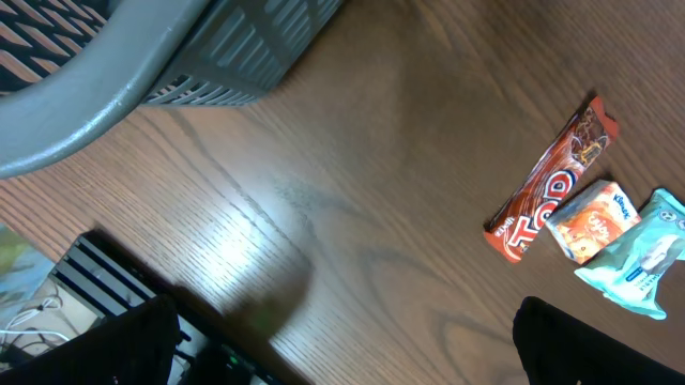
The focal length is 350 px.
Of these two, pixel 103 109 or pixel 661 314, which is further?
pixel 661 314

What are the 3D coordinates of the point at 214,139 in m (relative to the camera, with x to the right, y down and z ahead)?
(-0.135, -0.056, 0.359)

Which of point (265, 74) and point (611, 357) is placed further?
point (265, 74)

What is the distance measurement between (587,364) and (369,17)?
347mm

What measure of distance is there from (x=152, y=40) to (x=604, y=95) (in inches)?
16.15

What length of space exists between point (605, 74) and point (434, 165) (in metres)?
0.196

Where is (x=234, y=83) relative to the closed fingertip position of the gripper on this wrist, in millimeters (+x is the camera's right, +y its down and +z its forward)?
(-75, -109, 142)

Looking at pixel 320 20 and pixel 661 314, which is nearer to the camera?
pixel 320 20

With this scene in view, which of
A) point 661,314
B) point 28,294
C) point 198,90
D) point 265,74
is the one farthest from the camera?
point 28,294

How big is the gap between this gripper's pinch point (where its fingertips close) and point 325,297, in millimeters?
296

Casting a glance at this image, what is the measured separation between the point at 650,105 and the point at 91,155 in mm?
583

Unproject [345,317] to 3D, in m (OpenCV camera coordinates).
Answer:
(0.000, 0.136, 0.382)

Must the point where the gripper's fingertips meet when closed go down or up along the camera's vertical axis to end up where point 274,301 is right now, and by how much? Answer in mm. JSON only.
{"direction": "down", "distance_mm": 84}

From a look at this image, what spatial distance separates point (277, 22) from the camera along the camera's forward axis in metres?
0.210

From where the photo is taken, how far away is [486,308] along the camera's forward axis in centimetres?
38.0

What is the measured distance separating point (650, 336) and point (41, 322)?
67.3 centimetres

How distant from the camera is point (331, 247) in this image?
0.372 metres

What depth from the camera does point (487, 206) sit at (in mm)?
366

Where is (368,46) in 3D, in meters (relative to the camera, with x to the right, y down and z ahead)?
(0.023, -0.147, 0.347)

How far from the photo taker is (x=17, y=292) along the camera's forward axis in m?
0.373

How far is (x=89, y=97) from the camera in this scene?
114 mm

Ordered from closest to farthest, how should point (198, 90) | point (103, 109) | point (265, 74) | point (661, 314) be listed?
point (103, 109)
point (198, 90)
point (265, 74)
point (661, 314)

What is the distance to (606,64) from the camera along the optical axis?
0.349 meters

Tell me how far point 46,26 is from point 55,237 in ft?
0.785

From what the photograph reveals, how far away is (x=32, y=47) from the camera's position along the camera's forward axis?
0.207m

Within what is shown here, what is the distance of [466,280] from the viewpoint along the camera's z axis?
37.6 centimetres

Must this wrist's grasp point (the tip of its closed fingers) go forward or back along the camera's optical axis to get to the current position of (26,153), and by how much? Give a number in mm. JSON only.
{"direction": "forward", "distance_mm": 21}
